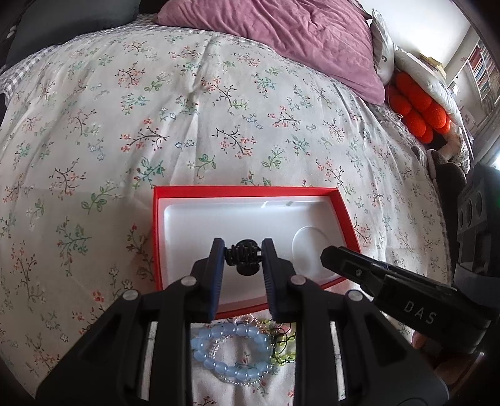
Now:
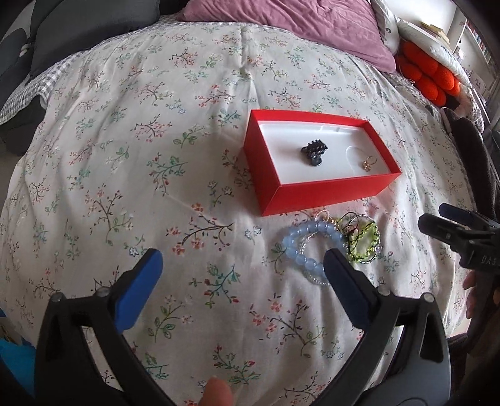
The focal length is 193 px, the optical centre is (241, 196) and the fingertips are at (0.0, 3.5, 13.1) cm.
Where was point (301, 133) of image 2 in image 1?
[232, 216]
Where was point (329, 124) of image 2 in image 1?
[277, 197]
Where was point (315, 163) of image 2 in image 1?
[245, 273]
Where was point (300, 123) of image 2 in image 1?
[231, 199]
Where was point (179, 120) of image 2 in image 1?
[95, 170]
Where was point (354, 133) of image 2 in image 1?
[314, 206]
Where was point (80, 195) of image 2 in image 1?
[8, 245]
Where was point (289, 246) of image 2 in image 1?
[198, 348]
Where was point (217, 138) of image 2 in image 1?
[127, 205]
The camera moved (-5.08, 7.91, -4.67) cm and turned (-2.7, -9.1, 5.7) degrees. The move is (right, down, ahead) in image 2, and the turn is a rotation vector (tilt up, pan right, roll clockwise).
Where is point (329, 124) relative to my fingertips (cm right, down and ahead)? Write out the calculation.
Same point in image 1: (277, 197)
Lens distortion: too large to triangulate
Depth ≈ 21.1 cm
Right of the camera ≈ 11.0 cm
Down from the camera ≈ -9.1 cm
From the fingertips = (right, down, depth) - fingertips = (11.0, -9.1, 21.1) - (0.0, 3.5, 13.1) = (11.0, -12.6, 8.0) cm
Would the fingertips close on that exact spot? no
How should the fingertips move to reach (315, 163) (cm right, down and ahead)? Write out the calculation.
Same point in image 1: (245, 273)
Lens distortion: small
Corrected for the turn = (245, 273) rotated by (2.7, 9.1, -5.7) degrees = (283, 262)
Parallax in y = 262 - 163 = 99 px
Pixels from centre = 262 - 196 = 66 px
Depth = (focal length × move down - pixels from centre × move ahead) / parallax = (193 × 7.91 - 66 × (-4.67)) / 99 = (1526.63 - (-308.22)) / 99 = 1834.85 / 99 = 18.5 cm
Right of the camera ≈ 7.6 cm
Down from the camera ≈ -3.4 cm
From the fingertips = (right, down, depth) - fingertips = (7.6, -3.4, 18.5) - (0.0, 3.5, 13.1) = (7.6, -6.9, 5.4) cm
Would the fingertips close on that exact spot? no
